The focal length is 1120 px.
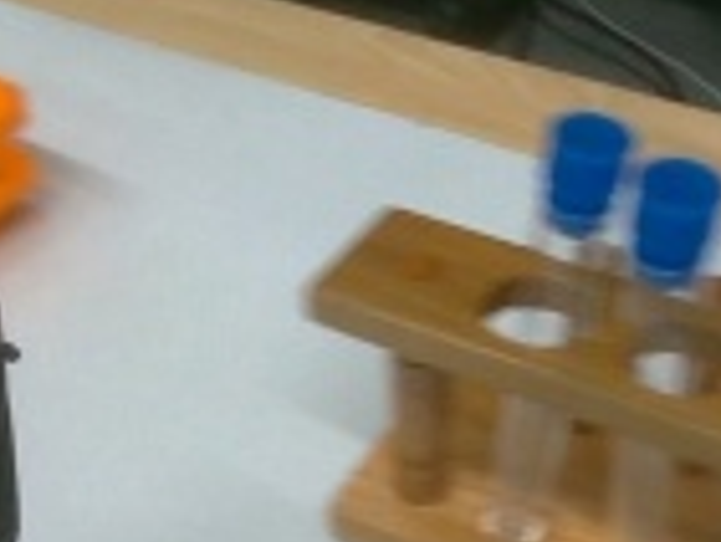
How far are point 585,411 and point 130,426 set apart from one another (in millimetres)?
159

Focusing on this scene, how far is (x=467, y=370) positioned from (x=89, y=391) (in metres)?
0.15

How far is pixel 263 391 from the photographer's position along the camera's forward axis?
332mm

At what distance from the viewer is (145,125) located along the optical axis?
0.46 metres

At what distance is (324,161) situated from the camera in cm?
42.8

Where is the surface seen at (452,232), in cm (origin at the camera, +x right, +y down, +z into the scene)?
(2.1, -0.8, 24.4)

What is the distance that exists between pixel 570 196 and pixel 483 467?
104 millimetres

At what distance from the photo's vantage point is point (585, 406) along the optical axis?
0.21m

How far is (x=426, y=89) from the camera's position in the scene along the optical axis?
50.6 centimetres

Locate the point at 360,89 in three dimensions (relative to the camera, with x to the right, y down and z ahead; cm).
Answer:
(0.1, -8.3, 50.9)

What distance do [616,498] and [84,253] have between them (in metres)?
0.22

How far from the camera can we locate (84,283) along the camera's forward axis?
377 mm

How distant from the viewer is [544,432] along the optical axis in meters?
0.24

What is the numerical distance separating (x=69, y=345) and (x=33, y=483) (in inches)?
2.19

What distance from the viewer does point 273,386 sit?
333mm

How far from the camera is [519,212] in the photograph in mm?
393

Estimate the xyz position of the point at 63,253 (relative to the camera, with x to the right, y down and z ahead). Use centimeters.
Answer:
(-10.2, -0.6, 39.1)
